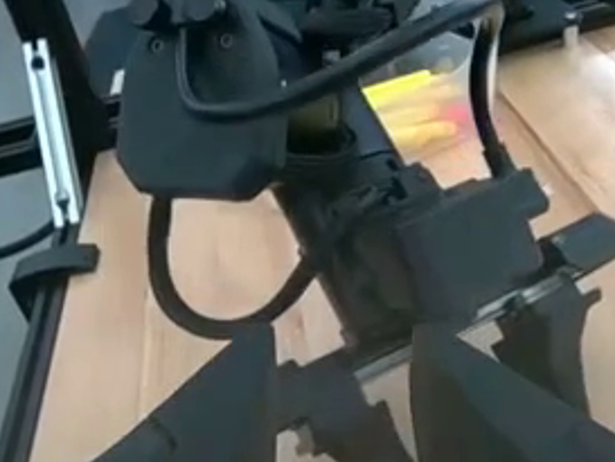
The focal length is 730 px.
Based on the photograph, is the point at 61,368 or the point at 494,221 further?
the point at 61,368

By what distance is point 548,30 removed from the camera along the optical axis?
0.604 meters

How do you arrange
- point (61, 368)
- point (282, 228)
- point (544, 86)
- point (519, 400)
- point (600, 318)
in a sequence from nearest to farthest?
point (519, 400), point (600, 318), point (61, 368), point (282, 228), point (544, 86)

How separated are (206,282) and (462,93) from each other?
21.7 cm

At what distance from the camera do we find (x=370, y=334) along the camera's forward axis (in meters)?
0.284

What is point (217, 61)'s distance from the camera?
236 mm

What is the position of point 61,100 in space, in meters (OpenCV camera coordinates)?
(-0.195, -0.104, 0.572)

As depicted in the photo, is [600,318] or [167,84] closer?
[167,84]

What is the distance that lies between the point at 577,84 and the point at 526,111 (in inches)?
2.02

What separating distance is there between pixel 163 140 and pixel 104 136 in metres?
0.411

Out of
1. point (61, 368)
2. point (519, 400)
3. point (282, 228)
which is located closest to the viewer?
point (519, 400)

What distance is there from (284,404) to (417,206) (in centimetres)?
8.4

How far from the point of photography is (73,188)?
550 millimetres

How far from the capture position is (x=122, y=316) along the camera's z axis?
0.442 m

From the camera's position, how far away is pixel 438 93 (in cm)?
49.9

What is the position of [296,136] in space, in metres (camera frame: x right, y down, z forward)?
(-0.004, -0.035, 0.274)

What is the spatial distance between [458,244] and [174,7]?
122 mm

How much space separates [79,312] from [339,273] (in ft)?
0.758

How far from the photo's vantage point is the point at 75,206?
546 mm

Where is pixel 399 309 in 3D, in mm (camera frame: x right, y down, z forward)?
(33, 28, 263)

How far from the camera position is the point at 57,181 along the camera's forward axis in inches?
21.57

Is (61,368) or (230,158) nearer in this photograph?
(230,158)

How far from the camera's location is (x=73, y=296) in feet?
1.538
